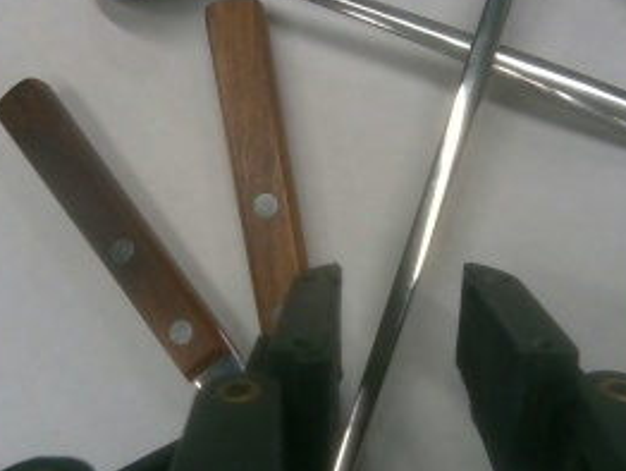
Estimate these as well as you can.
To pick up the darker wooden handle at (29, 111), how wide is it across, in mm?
Approx. 14mm
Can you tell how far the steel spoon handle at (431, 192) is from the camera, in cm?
Approx. 13.3cm
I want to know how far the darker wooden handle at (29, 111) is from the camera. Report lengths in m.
Approx. 0.142m
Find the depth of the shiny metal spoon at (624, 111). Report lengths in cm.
Approx. 13.0cm
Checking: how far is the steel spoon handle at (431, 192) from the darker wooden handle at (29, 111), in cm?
Approx. 11.2cm
